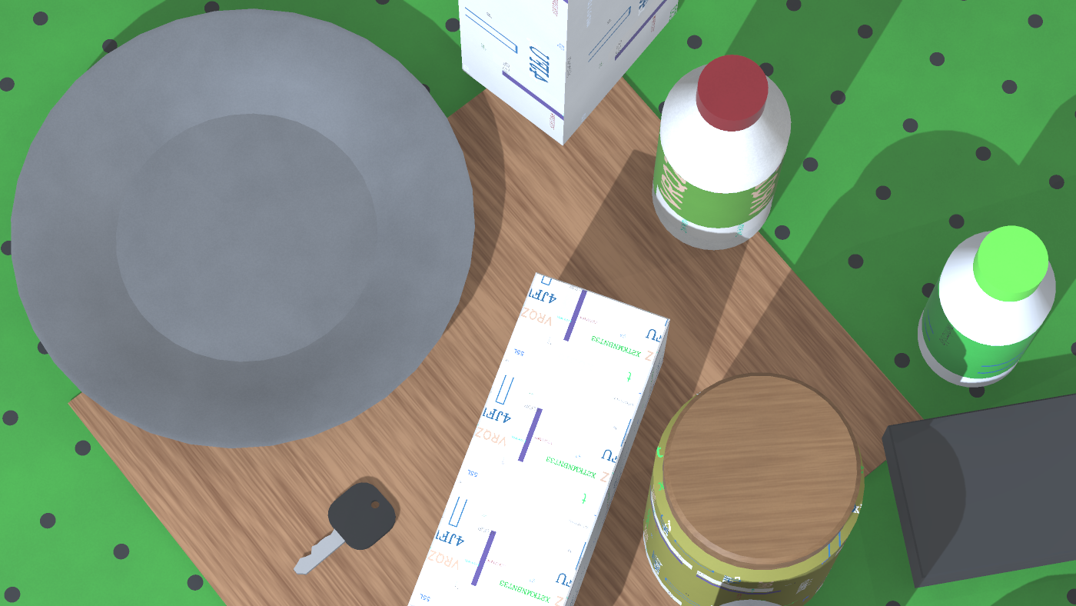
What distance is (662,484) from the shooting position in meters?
1.115

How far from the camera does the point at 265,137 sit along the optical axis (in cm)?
127.5

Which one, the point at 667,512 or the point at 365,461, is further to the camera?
the point at 365,461

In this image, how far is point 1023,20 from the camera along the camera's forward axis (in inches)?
51.23

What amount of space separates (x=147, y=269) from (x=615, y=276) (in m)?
0.217

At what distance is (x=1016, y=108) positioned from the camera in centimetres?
128.8

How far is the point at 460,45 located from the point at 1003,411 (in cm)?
31.1

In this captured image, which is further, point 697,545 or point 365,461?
point 365,461

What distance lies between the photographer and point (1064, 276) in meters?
1.263

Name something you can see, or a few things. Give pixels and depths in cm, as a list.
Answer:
- bottle (719, 153): 116.4 cm

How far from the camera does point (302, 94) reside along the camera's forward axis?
1.276 meters

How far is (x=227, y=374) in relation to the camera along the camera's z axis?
1.237 metres

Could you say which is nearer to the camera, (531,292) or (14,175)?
(531,292)

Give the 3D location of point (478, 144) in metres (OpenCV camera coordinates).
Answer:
(-0.028, -0.075, 1.279)

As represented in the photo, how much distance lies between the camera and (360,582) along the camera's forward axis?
1.216 m

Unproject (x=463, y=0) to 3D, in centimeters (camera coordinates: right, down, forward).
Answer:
(-3.3, -13.5, 120.5)

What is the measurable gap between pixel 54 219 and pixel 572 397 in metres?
0.265

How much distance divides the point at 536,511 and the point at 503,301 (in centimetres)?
13.6
